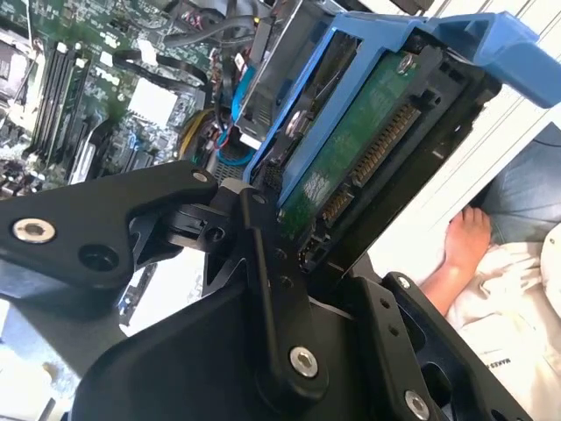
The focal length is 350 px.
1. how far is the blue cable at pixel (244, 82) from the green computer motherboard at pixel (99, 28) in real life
approximately 0.180 m
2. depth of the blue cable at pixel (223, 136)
approximately 0.339 m
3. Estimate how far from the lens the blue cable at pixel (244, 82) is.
approximately 0.315 m
